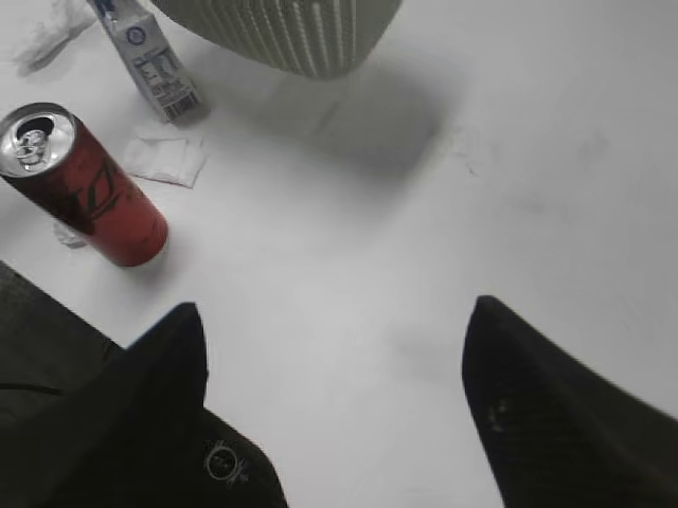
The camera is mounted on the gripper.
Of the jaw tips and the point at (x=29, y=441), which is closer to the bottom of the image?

The point at (x=29, y=441).

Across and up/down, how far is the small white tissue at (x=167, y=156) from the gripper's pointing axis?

14.2 cm to the left and 5.4 cm down.

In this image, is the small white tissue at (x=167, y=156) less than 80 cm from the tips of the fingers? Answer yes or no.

Yes.

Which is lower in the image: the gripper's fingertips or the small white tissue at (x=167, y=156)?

The gripper's fingertips.

